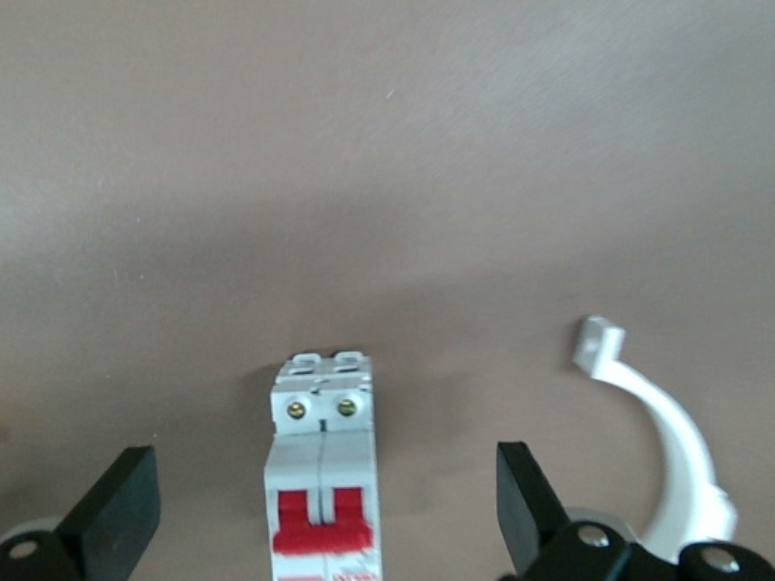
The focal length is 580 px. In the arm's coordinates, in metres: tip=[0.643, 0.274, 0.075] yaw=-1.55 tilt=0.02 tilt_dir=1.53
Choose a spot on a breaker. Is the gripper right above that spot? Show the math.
Breaker: at (321, 489)
Going straight down, the gripper lands at: (336, 401)
Error right in the picture ≈ -0.003 m
Error up in the picture ≈ -0.020 m
Picture right, in the arm's axes = (cos(yaw), sin(yaw)) = (cos(-1.55), sin(-1.55)) = (0.021, -1.000)
Picture up, in the arm's axes = (-sin(yaw), cos(yaw)) = (1.000, 0.021)
Move = error right · picture right + error up · picture up = -0.003 · (0.021, -1.000) + (-0.020) · (1.000, 0.021) = (-0.020, 0.003) m
Goal = tip + move = (0.643, 0.274) + (-0.020, 0.003) = (0.623, 0.277) m
Length of the move = √((-0.020)² + 0.003²) = 0.02022 m
Lined up (within 0.02 m)? 0.02022 ≥ 0.02, so no
